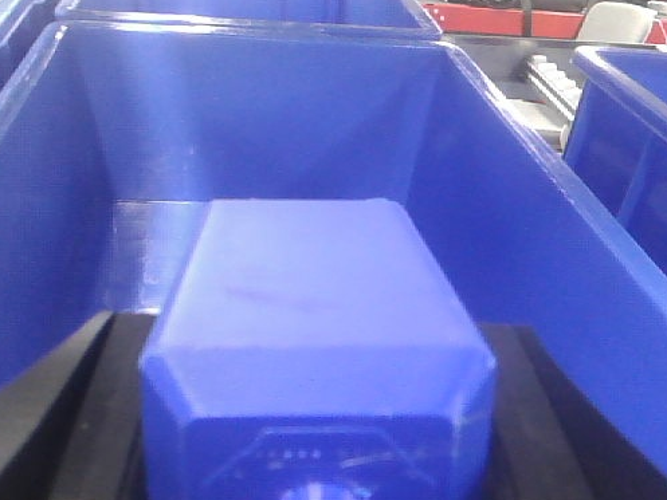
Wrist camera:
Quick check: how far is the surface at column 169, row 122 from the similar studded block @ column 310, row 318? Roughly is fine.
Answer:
Approx. 20 inches
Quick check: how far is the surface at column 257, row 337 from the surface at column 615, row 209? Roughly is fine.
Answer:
Approx. 21 inches
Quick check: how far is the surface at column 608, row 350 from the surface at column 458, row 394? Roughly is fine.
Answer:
Approx. 11 inches
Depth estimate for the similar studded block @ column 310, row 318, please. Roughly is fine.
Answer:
Approx. 4 inches
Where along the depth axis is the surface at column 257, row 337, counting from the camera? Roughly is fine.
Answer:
Approx. 3 inches
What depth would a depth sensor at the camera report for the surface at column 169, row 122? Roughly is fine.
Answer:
Approx. 22 inches
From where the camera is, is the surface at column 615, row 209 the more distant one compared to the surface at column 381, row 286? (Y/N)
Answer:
Y
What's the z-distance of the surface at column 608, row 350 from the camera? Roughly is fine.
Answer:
Approx. 13 inches
